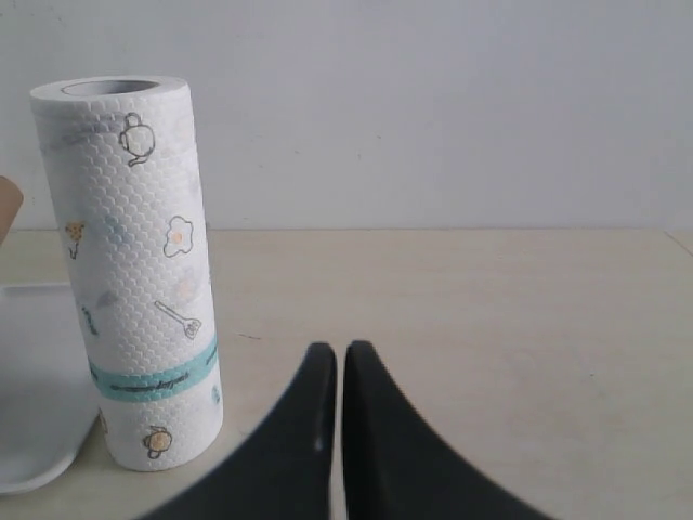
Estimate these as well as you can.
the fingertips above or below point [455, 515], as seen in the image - Above.
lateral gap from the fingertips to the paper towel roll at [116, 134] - 11.4 cm to the left.
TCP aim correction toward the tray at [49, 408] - 22.5 cm to the left, 19.8 cm down.
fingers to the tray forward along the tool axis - 24.5 cm.
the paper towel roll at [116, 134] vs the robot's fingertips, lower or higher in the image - Higher.
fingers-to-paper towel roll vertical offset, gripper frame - 2.5 cm up.
